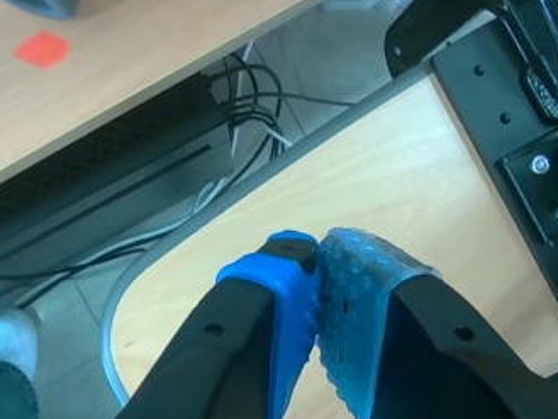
Query: Where along the depth axis is the point at 43,5, counting from the camera?
Result: 35.5 cm
Query: What's the depth to the point at 326,329?
Result: 12.8 cm
Query: Given the point at 7,29 and the point at 58,279, return the one farther from the camera.
Result: The point at 58,279
Query: the camera and the point at 557,207 less than 85 cm apart? (Y/N)
Result: Y
